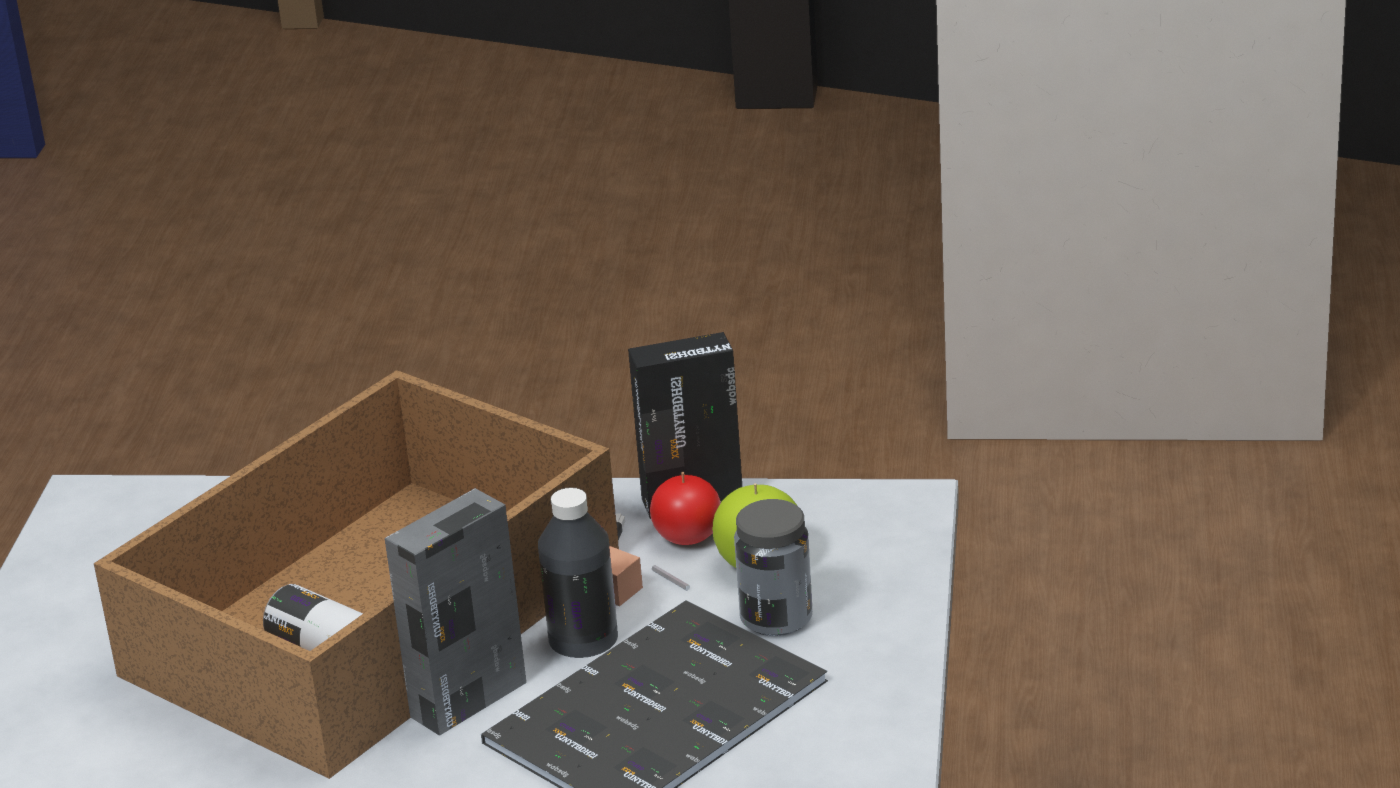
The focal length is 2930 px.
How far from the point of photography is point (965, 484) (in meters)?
4.167

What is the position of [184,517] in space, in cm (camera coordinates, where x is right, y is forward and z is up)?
(-45.1, 256.2, -10.8)

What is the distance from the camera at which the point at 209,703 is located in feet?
8.157

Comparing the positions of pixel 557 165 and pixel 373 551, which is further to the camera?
pixel 557 165

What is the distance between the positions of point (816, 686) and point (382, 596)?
420mm

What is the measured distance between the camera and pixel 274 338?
466.2 centimetres

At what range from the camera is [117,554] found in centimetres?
251.2

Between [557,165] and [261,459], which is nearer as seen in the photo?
[261,459]

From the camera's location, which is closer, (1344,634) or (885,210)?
(1344,634)

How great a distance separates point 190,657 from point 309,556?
0.251m

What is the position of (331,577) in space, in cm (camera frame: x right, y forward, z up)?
(-33.6, 267.0, -16.7)

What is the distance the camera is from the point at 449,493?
2.769m

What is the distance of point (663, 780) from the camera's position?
237.3 centimetres

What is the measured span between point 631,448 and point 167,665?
1.847 metres

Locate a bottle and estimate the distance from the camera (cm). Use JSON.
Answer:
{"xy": [577, 579], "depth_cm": 250.1}

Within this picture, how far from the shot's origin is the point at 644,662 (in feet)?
8.244

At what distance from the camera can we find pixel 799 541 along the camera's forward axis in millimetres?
2513

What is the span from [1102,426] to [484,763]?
197.3cm
